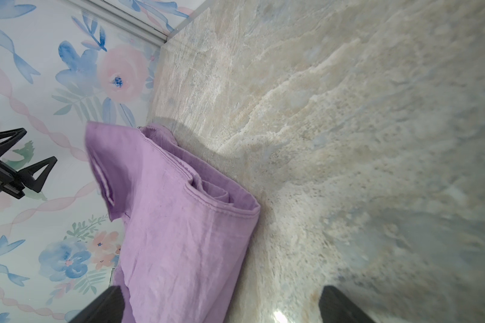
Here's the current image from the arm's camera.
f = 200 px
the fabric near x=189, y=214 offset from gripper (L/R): 2.9 centimetres left
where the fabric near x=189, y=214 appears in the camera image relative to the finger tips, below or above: above
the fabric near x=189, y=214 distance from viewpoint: 15.3 centimetres
